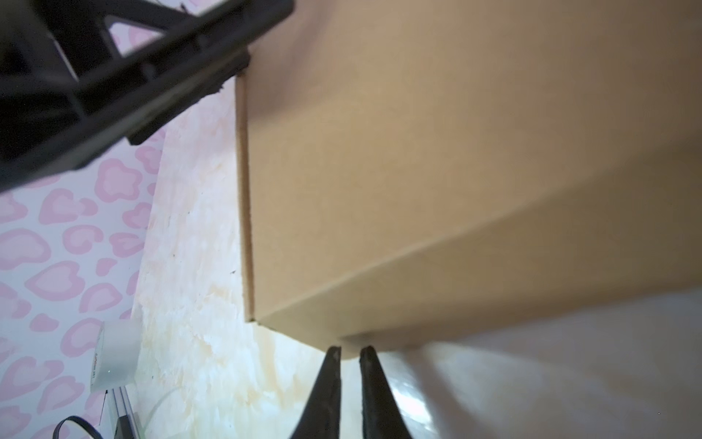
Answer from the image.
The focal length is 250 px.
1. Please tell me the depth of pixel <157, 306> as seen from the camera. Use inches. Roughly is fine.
15
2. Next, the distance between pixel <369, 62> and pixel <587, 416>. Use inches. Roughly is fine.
4
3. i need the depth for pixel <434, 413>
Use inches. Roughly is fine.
4
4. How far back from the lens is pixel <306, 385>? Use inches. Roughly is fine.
5
